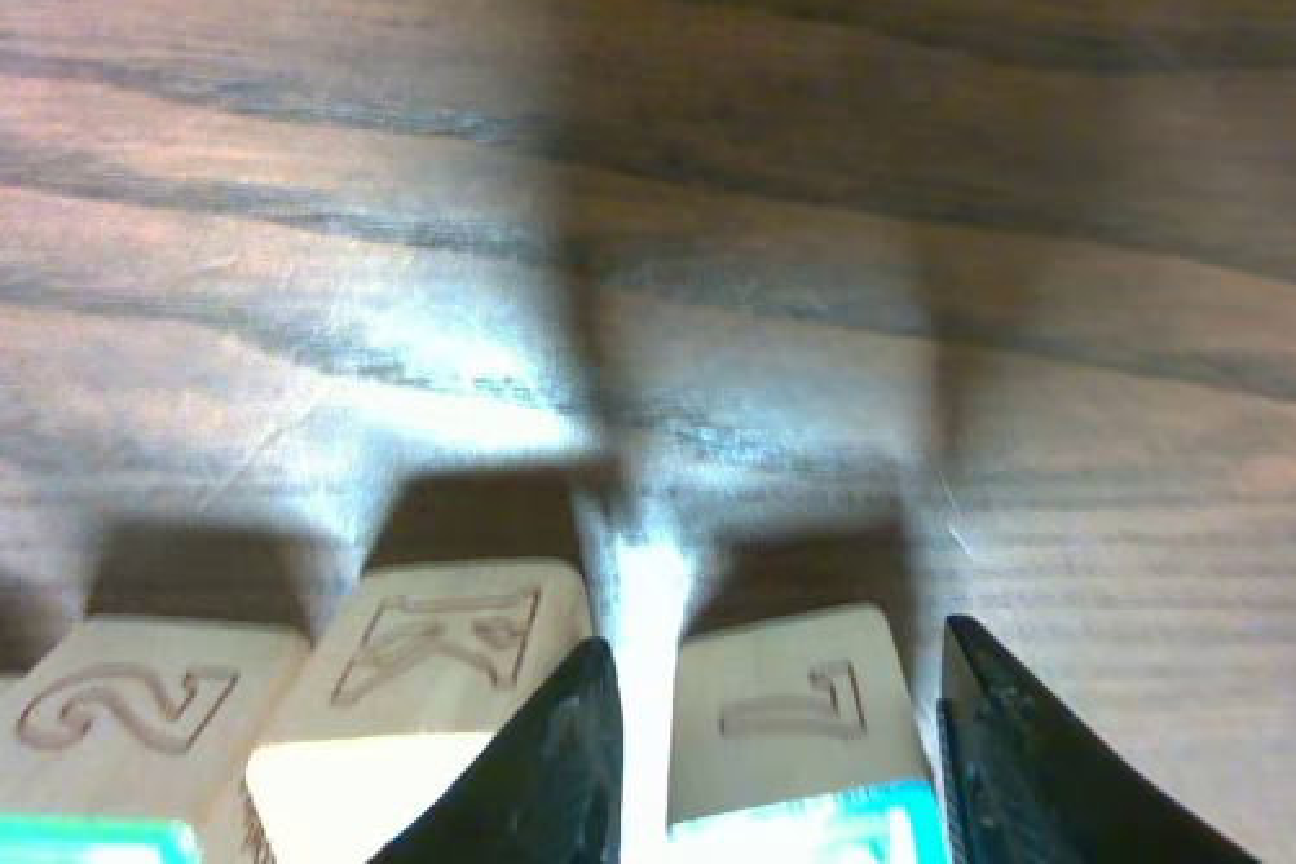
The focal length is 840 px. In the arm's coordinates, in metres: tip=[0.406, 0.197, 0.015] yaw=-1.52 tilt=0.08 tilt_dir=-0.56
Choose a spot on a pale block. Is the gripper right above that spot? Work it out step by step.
Pale block: at (792, 691)
Spot straight below the gripper: (754, 694)
Gap right in the picture ≈ 0.005 m
Gap up in the picture ≈ -0.004 m
Picture right, in the arm's axes = (cos(yaw), sin(yaw)) = (cos(-1.52), sin(-1.52)) = (0.051, -0.999)
Picture up, in the arm's axes = (-sin(yaw), cos(yaw)) = (0.999, 0.051)
Move = gap right × picture right + gap up × picture up = 0.005 × (0.051, -0.999) + (-0.004) × (0.999, 0.051) = (-0.004, -0.005) m
Goal = tip + move = (0.406, 0.197) + (-0.004, -0.005) = (0.402, 0.192) m
Distance to move = √((-0.004)² + (-0.005)²) = 0.006 m
Lined up (within 0.02 m)? 0.006 < 0.02, so yes
